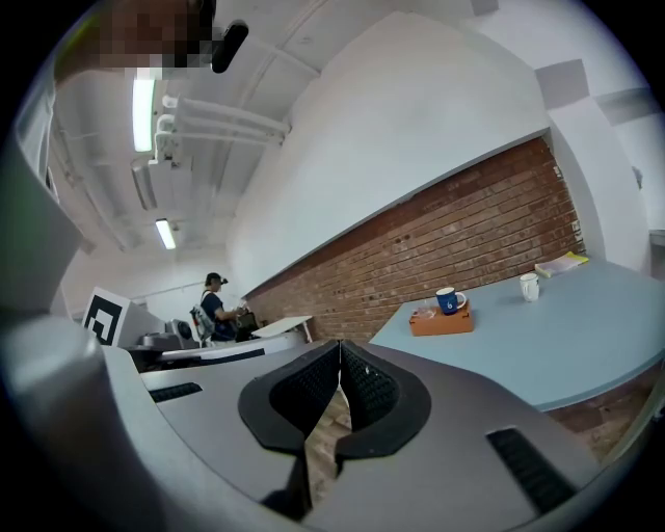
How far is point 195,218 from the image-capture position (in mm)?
2586

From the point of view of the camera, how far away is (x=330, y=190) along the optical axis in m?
1.175

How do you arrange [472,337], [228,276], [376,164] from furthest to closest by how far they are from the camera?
1. [228,276]
2. [376,164]
3. [472,337]

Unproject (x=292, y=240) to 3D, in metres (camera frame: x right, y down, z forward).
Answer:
(-0.506, -0.265, 1.647)

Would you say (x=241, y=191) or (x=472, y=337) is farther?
(x=241, y=191)

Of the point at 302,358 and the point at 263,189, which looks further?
the point at 263,189

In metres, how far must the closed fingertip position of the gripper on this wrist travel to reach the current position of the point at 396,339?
0.666

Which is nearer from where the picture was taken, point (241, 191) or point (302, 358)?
point (302, 358)

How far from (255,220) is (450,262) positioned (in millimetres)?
2549

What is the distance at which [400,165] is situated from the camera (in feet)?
2.625

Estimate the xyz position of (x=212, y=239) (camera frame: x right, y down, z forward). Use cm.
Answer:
(-350.9, -70.7, 363.2)

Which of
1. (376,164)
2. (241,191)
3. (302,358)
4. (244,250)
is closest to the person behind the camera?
(302,358)

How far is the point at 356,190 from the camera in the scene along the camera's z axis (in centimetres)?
102.7

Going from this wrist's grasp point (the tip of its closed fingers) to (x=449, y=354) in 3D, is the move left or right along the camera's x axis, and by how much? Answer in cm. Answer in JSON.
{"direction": "right", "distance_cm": 35.9}

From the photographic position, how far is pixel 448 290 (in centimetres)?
52.3

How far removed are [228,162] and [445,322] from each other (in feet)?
9.528

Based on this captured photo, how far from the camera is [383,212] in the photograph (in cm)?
107.3

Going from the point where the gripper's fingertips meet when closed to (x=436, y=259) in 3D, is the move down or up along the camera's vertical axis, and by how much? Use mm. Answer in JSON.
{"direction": "up", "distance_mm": 89}

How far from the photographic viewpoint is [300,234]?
1.527 meters

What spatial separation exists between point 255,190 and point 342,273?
1.923 m

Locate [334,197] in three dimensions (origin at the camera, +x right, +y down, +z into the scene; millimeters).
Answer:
(-41, -523, 1168)

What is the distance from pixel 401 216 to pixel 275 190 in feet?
4.905

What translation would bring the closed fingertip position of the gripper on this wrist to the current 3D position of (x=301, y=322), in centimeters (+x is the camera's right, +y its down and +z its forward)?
(-43.5, 62.6, 165.5)

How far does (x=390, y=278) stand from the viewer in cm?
113.6

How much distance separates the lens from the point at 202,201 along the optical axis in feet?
7.343

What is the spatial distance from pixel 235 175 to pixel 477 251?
10.101 ft

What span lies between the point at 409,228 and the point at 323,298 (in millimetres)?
1131
